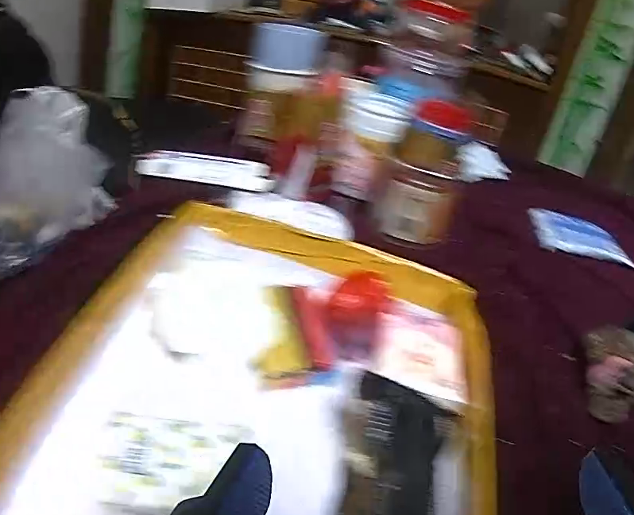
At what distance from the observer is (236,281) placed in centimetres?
32.6

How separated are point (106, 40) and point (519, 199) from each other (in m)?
1.51

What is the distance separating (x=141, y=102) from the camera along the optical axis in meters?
1.37

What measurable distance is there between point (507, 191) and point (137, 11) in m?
1.41

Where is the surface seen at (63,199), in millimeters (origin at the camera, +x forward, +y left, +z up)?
(887, 516, 128)

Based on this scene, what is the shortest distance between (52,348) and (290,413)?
0.554 ft

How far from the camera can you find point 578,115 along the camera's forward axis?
1.34 meters

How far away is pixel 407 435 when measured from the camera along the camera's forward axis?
24.4cm

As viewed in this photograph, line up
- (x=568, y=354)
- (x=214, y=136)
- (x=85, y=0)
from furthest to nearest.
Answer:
(x=85, y=0), (x=214, y=136), (x=568, y=354)

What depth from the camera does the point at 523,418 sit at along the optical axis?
0.30 m

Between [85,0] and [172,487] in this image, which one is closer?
[172,487]

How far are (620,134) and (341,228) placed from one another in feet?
3.94

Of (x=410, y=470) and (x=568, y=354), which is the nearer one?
(x=410, y=470)

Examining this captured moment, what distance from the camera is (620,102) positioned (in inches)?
49.02

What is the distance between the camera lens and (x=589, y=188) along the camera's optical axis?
29.41 inches

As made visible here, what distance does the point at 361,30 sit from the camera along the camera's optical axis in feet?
4.02

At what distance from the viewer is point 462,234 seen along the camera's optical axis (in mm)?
512

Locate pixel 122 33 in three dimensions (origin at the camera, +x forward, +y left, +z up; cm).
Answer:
(148.9, 70.9, 78.0)

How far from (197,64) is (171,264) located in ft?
3.97

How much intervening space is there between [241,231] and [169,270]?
0.226ft

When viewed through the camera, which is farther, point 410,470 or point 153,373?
point 153,373

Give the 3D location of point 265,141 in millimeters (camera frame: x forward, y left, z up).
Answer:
(525, 59, 126)

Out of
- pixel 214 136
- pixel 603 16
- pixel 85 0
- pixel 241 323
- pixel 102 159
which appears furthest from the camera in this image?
pixel 85 0
